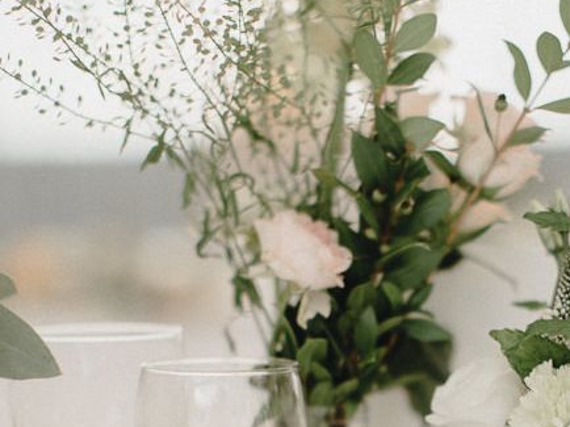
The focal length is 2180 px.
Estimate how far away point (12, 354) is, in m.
0.990
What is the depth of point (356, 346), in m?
1.171
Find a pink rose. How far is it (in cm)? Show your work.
Pixel: (489, 149)
Opposite edges: (470, 97), (515, 192)
Size in the image = √((515 − 470)² + (192 − 97)²) = 105 px
True size ≈ 5.6 cm
Distance = focal length × true size / size in the image = 2180 × 5.6 / 105 = 116.3 cm
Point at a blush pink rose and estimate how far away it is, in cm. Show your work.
Pixel: (302, 251)
Opposite edges: (255, 221), (343, 279)
Size in the image = √((343 − 255)² + (279 − 221)²) = 105 px
True size ≈ 5.4 cm
Distance = focal length × true size / size in the image = 2180 × 5.4 / 105 = 112.1 cm
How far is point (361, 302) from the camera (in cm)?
116.8
